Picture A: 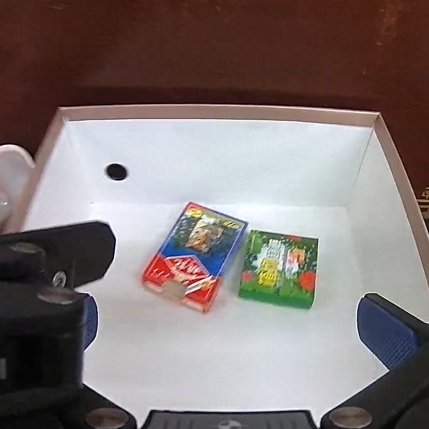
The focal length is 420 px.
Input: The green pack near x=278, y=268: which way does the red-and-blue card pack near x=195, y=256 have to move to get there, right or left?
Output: right
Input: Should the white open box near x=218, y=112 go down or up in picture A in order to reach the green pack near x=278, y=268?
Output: down
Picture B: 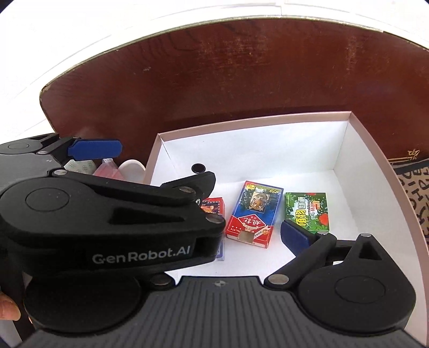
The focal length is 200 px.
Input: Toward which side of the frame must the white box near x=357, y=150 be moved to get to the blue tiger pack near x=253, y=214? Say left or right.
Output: left
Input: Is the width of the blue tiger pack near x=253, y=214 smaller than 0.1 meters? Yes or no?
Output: yes
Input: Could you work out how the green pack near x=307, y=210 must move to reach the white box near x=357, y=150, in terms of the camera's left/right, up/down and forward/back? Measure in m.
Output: right: 0.062, then up: 0.080, then back: 0.031
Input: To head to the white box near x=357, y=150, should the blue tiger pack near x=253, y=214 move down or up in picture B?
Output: up
